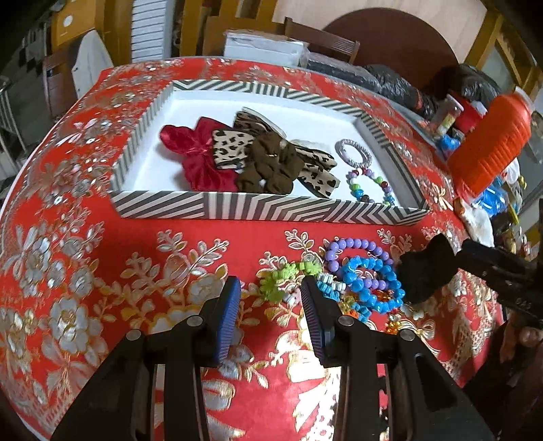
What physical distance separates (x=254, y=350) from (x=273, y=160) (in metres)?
0.160

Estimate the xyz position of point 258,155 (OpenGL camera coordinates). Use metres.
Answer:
(-0.013, 0.066, -0.183)

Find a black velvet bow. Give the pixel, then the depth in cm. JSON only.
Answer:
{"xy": [424, 271], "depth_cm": 16.4}

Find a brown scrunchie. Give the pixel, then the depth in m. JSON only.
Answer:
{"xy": [272, 163], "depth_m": 0.184}

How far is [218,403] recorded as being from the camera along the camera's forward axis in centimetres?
10.0

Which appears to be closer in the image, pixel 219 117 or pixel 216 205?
pixel 216 205

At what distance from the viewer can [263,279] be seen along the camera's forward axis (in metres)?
0.156

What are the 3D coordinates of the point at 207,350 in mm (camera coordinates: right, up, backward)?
(-24, -45, -65)

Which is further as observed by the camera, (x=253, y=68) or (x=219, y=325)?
(x=253, y=68)

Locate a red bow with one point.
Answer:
(195, 153)

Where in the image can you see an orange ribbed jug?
[489, 142]

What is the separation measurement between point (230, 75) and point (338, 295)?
0.457 meters

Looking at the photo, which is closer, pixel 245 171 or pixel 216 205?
pixel 216 205

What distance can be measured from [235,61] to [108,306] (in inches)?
21.98

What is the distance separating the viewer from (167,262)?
5.68 inches

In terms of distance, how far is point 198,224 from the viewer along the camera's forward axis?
166mm

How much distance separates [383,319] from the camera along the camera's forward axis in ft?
0.517

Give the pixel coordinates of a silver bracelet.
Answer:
(355, 153)

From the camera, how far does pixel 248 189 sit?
0.568 ft

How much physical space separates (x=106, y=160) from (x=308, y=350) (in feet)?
0.927

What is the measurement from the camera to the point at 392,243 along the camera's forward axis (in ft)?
0.679

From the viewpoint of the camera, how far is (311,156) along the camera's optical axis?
0.206m

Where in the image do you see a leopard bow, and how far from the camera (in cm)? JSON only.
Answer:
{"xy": [231, 148], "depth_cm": 20.1}
